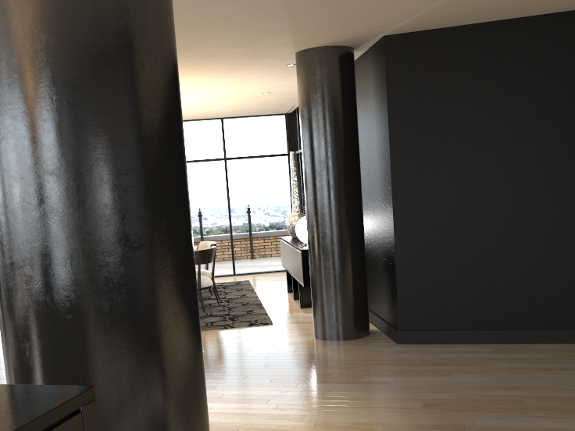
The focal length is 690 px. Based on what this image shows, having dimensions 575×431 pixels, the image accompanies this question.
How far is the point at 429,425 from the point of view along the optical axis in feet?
13.5

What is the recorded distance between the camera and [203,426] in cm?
314

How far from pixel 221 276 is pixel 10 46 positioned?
951 cm

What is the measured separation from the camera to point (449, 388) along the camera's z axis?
4837 millimetres

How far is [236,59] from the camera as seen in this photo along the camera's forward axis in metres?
6.73

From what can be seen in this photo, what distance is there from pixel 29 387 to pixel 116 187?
130cm

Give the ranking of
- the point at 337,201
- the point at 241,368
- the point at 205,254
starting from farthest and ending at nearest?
the point at 205,254 > the point at 337,201 > the point at 241,368

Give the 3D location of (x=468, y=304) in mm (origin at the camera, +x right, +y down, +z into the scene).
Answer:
(1592, 783, 6074)

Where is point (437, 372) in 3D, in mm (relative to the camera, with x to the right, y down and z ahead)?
(1154, 1208, 5269)

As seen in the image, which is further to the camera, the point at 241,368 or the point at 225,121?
the point at 225,121

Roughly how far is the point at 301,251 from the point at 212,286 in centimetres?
149

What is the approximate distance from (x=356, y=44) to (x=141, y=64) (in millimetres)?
3890

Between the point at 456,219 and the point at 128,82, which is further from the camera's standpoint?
the point at 456,219

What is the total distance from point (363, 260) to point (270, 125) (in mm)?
5858

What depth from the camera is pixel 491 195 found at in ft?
19.6

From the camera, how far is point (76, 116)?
2747 millimetres

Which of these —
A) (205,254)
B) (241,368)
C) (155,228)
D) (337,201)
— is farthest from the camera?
(205,254)

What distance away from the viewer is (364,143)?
7.09 m

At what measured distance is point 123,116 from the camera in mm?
2840

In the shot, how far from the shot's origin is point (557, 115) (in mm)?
5805

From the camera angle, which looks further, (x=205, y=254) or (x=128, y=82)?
(x=205, y=254)

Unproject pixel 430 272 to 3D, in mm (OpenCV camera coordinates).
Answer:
(1267, 513, 6143)

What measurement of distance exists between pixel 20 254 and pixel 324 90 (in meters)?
4.15
